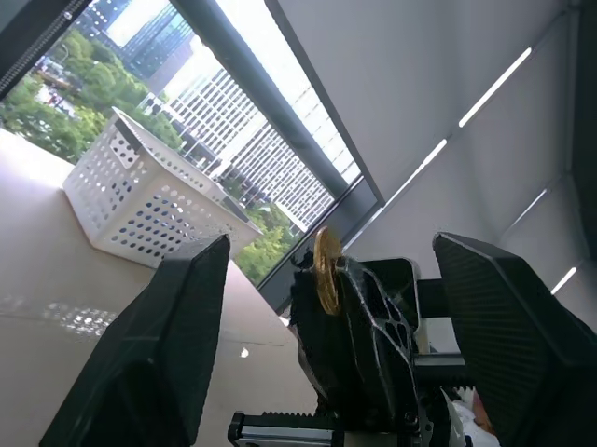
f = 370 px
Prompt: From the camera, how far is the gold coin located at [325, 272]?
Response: Depth: 0.098 m.

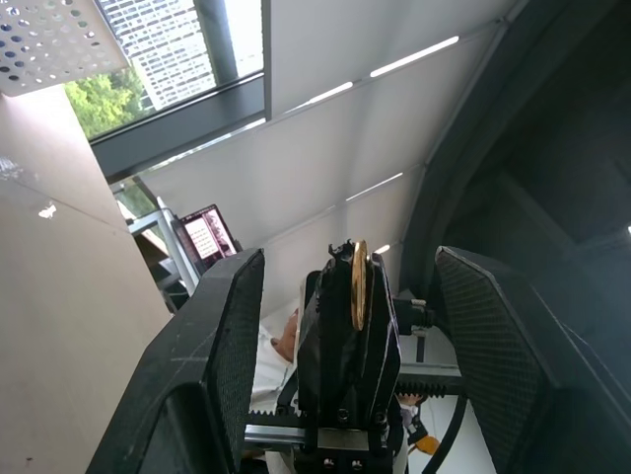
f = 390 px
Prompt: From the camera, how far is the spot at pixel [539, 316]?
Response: Depth: 0.067 m.

